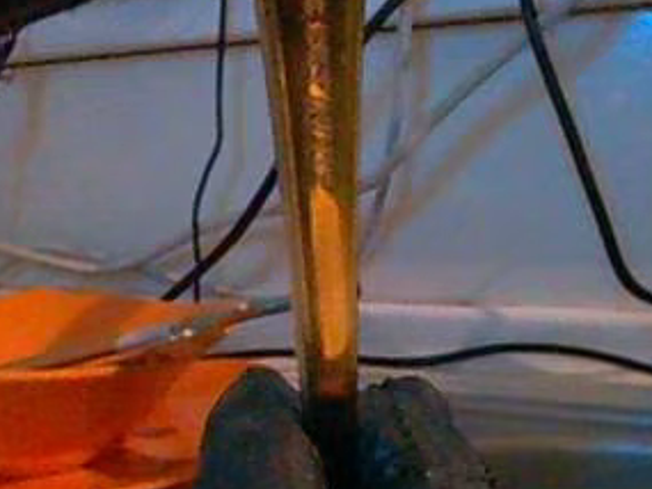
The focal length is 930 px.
- Please determine how far apart the surface at column 76, row 49 and the surface at column 449, row 183 are. Use inches. Reply in plain English.
- About 10.3 inches, straight-line.
- Please determine how far apart the brassy golden sheen at column 319, row 103 and the surface at column 181, row 252 are. Use inches. Reply in plain English.
- About 20.6 inches, straight-line.
- Please determine how far apart the surface at column 502, row 140 and the surface at column 513, row 451 are. Use inches. Reply in plain English.
- About 6.8 inches, straight-line.
- Please determine how far apart the surface at column 595, row 12 and the surface at column 17, row 334 are. Use inches. Reply in plain English.
- About 13.6 inches, straight-line.
- checking depth order, the surface at column 17, row 334 or the brassy golden sheen at column 319, row 103 nearer the camera? Reply in plain English.
- That's the brassy golden sheen at column 319, row 103.
